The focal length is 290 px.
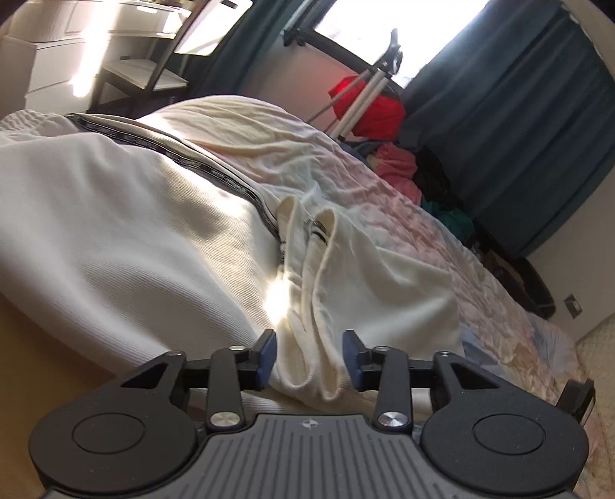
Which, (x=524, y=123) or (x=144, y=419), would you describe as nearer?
(x=144, y=419)

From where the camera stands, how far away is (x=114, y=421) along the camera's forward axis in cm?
5.0

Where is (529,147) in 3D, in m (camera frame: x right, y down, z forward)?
(1.407, -0.756, 1.299)

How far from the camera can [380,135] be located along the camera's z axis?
1.287m

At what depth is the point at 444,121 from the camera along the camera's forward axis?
138.2 cm

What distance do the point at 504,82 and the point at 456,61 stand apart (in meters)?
0.321

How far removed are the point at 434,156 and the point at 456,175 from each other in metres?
0.201

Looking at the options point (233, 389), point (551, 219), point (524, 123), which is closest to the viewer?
point (233, 389)

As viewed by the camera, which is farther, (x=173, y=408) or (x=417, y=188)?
(x=417, y=188)

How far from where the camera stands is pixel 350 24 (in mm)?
1307

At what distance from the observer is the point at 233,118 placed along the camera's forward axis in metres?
0.395

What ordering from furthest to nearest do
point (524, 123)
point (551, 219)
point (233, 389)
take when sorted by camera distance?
point (551, 219), point (524, 123), point (233, 389)

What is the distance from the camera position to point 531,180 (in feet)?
4.596

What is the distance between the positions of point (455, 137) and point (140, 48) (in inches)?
69.73

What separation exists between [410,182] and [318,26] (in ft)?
3.712

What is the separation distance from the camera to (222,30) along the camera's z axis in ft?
2.846

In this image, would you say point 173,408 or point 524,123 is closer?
point 173,408

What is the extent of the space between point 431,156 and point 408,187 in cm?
36.0

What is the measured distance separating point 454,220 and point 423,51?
42.99 inches

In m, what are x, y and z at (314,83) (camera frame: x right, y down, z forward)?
(0.030, -1.125, 1.496)

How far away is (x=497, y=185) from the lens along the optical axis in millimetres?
1507

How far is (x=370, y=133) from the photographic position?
129.0cm

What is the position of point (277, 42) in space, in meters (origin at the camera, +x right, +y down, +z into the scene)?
(-0.194, -1.374, 1.347)
